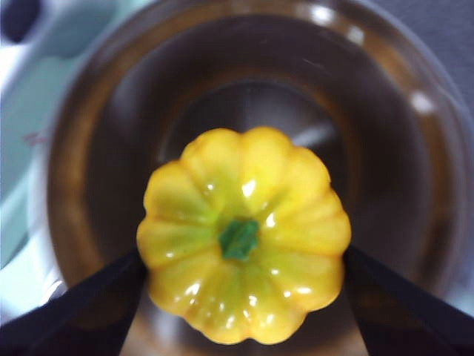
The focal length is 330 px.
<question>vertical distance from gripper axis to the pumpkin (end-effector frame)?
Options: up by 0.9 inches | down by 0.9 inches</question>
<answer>up by 0.9 inches</answer>
